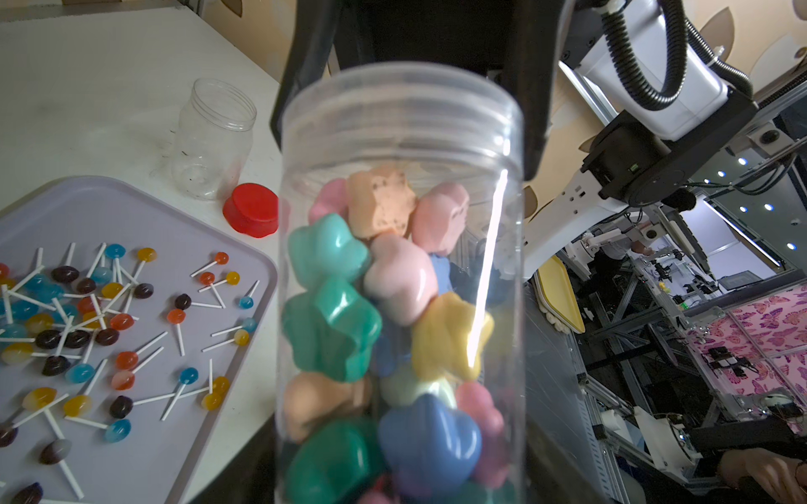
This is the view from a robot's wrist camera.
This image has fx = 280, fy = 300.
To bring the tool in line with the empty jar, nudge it left.
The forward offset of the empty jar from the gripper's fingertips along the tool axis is 0.266 m.
